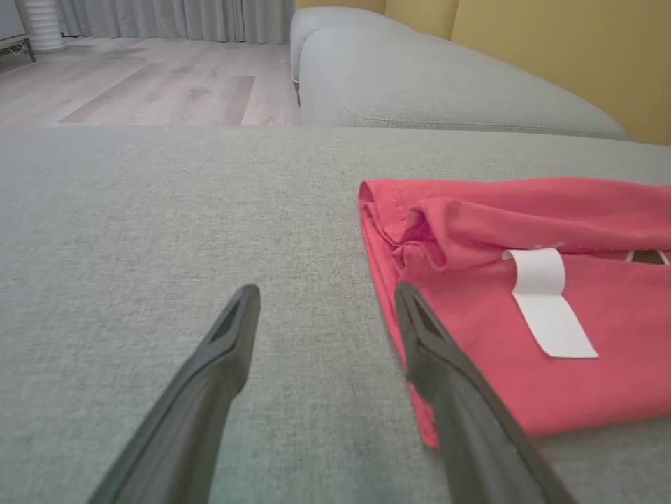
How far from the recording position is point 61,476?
4.00 inches

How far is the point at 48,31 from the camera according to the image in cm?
226.5

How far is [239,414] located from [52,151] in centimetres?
30.4

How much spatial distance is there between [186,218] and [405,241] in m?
0.130

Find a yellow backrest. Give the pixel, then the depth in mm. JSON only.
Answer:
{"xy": [611, 57], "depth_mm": 722}

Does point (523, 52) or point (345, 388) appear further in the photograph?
point (523, 52)

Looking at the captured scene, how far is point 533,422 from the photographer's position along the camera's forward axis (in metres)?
0.121

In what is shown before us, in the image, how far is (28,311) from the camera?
146 millimetres

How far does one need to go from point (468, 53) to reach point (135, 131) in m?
0.896

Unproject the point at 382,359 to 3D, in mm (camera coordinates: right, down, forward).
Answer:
(20, 45, 142)

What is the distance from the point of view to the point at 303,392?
129 millimetres

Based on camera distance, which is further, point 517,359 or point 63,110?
point 63,110

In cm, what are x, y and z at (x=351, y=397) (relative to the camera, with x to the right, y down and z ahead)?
(0.6, 5.6, 12.9)

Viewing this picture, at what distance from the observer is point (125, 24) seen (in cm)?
292.6

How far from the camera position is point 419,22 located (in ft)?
5.762

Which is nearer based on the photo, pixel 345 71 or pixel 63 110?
pixel 345 71

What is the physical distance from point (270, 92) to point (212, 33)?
177.7 centimetres

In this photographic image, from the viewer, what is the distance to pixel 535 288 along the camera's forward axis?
0.165m
